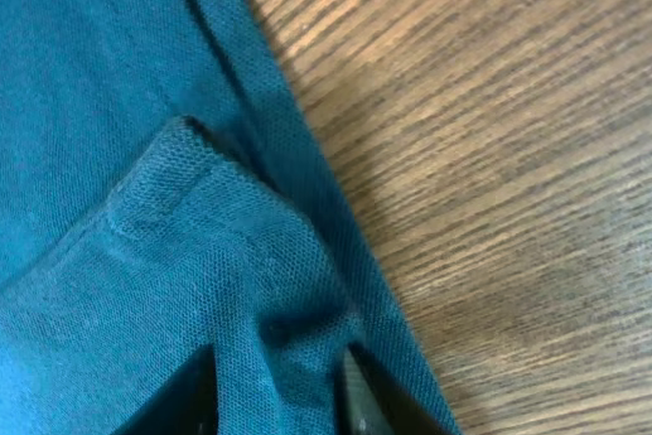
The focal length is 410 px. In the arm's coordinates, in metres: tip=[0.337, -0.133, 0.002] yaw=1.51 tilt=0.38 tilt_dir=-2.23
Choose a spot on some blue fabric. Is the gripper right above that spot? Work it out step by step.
Blue fabric: pixel (112, 237)
Spot straight below the gripper: (302, 343)
Offset right in the picture ~ -0.060 m
Offset up in the picture ~ 0.021 m
Picture right, in the arm's axes = (cos(yaw), sin(yaw)) = (cos(1.51), sin(1.51)) = (0.061, 0.998)
Picture up, in the arm's axes = (-sin(yaw), cos(yaw)) = (-0.998, 0.061)
Move = offset right * picture right + offset up * picture up = -0.060 * (0.061, 0.998) + 0.021 * (-0.998, 0.061) = (-0.025, -0.059) m
New position = tip + move = (0.337, -0.133) + (-0.025, -0.059) = (0.312, -0.192) m
Distance to move = sqrt((-0.025)**2 + (-0.059)**2) = 0.064 m
Lined up (within 0.02 m)? 0.064 >= 0.02, so no
